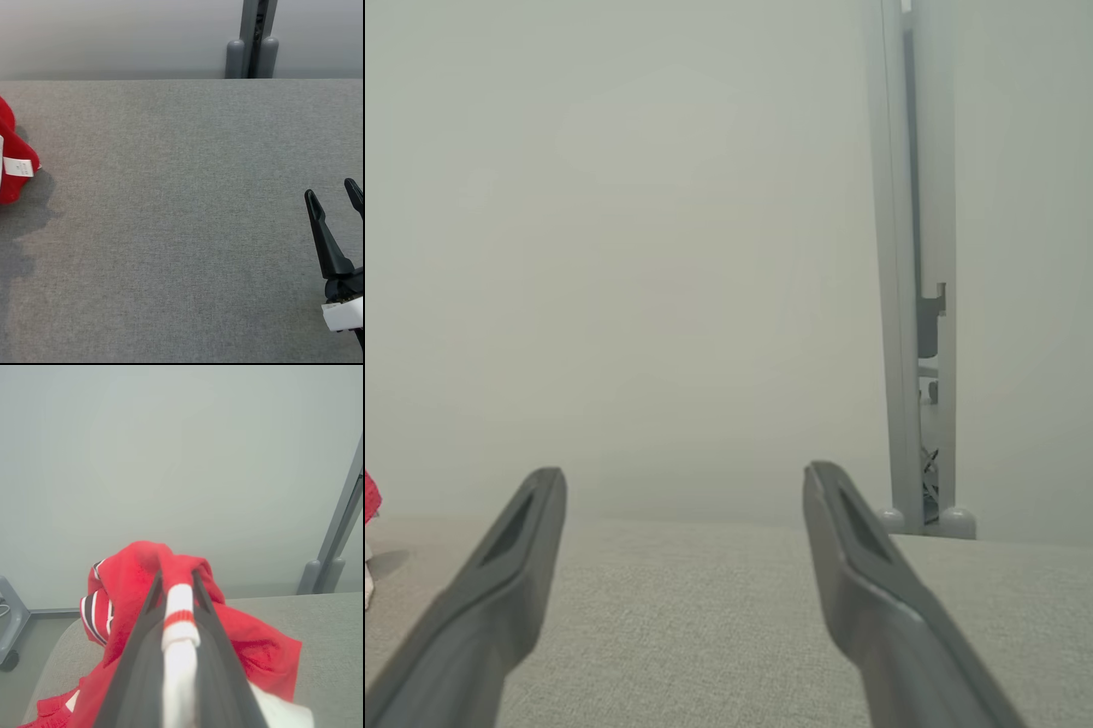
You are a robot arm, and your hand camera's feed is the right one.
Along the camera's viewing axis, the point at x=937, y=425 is 66 cm out.
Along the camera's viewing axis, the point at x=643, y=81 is 63 cm out.
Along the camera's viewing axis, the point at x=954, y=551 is 42 cm out.
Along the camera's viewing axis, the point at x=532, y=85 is 67 cm out.
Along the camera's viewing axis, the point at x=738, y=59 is 60 cm out.
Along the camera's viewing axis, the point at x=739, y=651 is 32 cm out.
